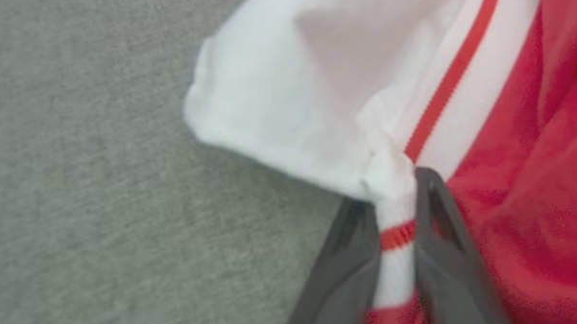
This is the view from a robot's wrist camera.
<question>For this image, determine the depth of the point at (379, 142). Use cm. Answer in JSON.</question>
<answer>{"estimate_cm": 10.2}</answer>
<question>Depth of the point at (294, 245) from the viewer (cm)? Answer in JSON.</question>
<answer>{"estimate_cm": 8.9}</answer>
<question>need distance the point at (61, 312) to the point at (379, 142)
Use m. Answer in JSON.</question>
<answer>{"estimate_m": 0.067}</answer>
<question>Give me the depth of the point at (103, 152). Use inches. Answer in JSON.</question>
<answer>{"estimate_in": 4.3}</answer>
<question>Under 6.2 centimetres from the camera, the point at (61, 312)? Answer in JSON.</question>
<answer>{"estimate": false}</answer>
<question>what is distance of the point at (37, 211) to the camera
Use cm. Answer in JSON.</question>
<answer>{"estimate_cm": 10.7}</answer>
